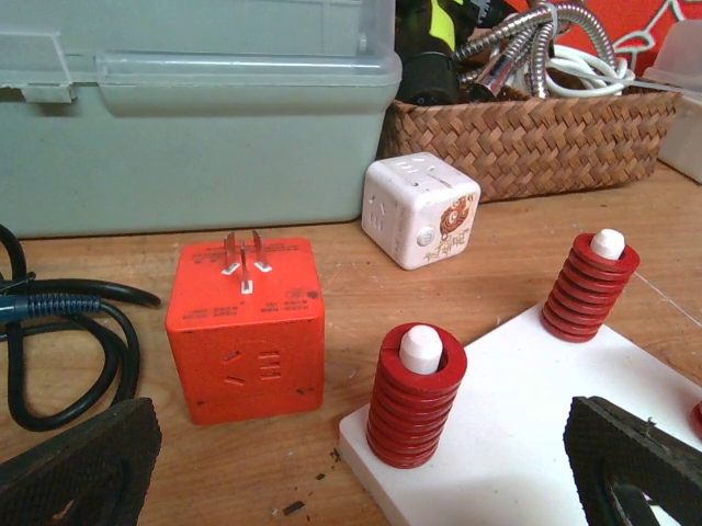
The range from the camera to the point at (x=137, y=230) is 29.3 centimetres.
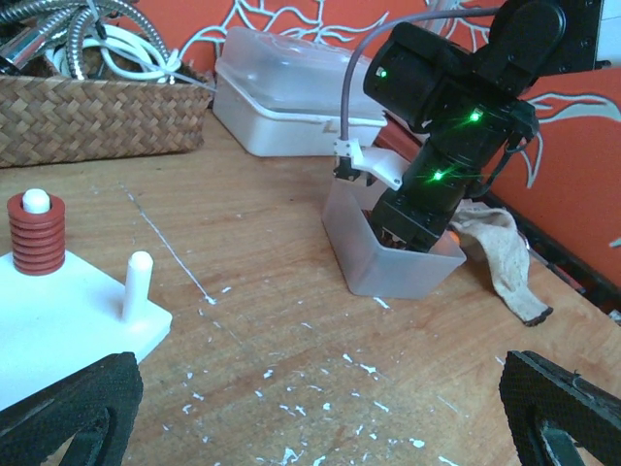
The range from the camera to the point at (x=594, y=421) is 6.3 centimetres.
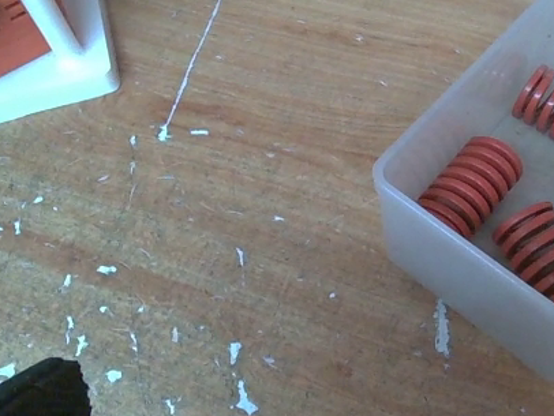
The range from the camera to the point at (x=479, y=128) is 24.5 centimetres.
